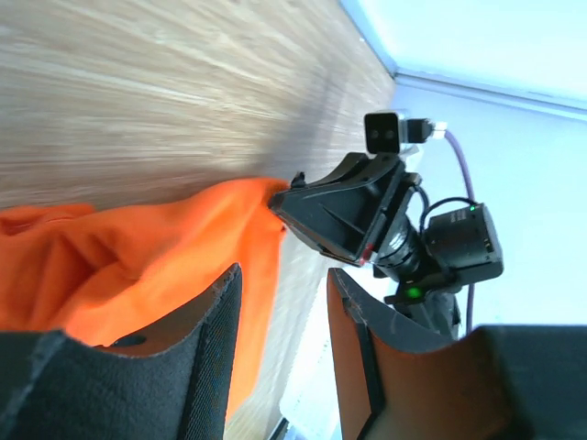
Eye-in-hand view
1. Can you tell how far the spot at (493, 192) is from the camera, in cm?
72.3 centimeters.
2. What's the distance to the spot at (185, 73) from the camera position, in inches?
7.1 inches.
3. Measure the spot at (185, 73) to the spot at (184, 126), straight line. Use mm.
27 millimeters.
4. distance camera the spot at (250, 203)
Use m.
0.252 meters.
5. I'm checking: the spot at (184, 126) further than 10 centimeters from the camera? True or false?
True.
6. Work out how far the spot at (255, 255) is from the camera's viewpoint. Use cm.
28.7 centimeters.
